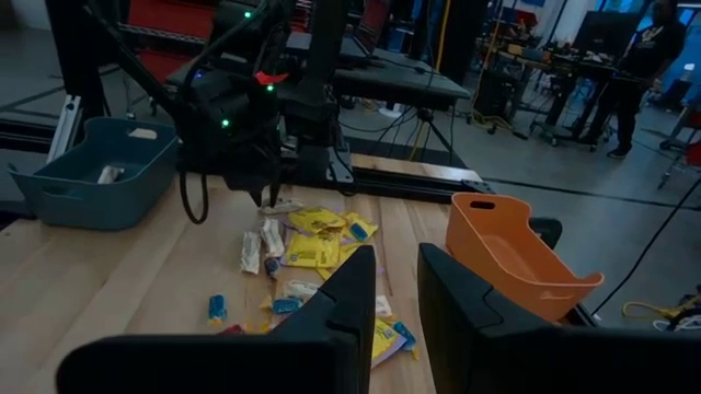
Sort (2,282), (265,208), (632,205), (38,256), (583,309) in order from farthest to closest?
(632,205) > (265,208) > (583,309) > (38,256) > (2,282)

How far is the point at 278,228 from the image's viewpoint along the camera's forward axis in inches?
20.07

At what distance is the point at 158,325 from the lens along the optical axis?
1.167 ft

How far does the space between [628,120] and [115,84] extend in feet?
17.543

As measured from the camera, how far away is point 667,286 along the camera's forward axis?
6.939 feet

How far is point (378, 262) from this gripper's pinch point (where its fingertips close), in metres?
0.405

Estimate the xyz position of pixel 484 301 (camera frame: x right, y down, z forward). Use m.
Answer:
(0.025, 0.020, 0.069)

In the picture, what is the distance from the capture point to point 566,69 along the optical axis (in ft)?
13.310

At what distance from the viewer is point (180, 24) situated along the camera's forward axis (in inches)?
88.50

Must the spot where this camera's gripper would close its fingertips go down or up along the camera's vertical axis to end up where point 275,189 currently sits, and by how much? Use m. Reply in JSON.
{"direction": "up", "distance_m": 0.032}

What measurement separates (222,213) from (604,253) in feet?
8.506

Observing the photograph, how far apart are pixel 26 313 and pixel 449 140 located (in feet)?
12.176

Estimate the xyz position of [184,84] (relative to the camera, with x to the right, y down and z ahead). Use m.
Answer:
(-0.168, -0.113, 0.351)

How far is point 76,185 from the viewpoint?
407 mm

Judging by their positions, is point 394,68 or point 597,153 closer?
point 394,68

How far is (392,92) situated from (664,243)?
9.196 ft

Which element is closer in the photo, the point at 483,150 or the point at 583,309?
the point at 583,309

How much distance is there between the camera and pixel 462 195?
0.561 m

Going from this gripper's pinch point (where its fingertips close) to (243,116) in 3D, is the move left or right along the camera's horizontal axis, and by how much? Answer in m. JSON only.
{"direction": "left", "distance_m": 0.132}

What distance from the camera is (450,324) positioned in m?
0.073

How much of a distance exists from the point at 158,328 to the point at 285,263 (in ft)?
0.526

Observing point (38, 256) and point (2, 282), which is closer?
point (2, 282)

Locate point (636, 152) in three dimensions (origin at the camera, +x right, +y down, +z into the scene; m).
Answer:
(3.759, -0.614, 4.673)

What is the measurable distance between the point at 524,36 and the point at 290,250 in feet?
17.423

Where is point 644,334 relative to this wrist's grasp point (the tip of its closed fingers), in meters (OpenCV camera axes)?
(0.019, -0.005, -0.073)

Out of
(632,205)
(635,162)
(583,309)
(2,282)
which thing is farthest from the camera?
(635,162)

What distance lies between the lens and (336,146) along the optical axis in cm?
73.9
